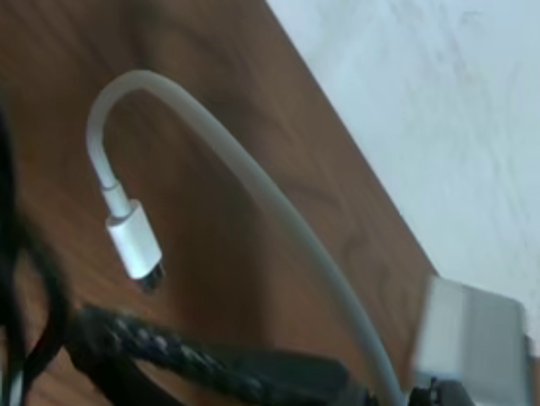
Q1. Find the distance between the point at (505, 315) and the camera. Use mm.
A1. It's about 137mm away.

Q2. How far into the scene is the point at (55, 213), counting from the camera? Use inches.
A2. 15.0in or so.

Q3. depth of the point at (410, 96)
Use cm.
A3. It's about 54.1cm away.

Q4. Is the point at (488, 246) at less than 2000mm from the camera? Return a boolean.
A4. true

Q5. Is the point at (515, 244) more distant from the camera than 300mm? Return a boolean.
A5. true

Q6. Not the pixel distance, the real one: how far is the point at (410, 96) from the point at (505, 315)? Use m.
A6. I get 0.426m.

